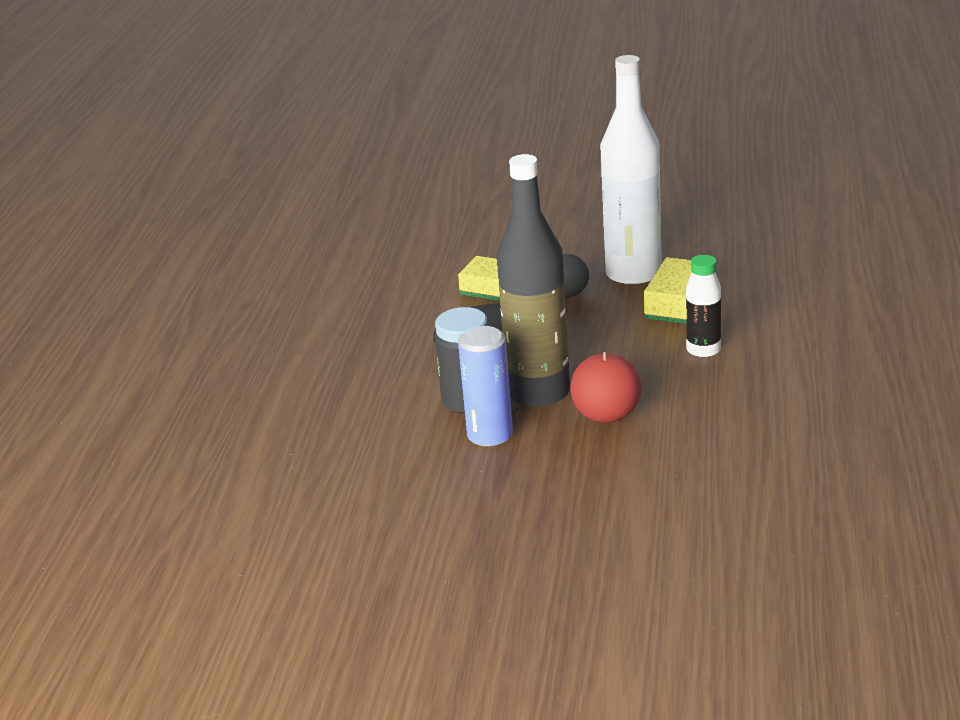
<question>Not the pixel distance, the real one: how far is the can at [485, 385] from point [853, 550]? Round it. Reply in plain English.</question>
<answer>Roughly 0.4 metres.</answer>
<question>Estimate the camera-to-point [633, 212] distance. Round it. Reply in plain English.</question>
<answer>Roughly 2.0 metres.</answer>
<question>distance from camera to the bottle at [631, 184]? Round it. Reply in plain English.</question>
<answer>It's roughly 2.0 metres from the lens.</answer>
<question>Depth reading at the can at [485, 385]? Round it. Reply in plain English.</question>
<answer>1.7 metres, roughly.</answer>
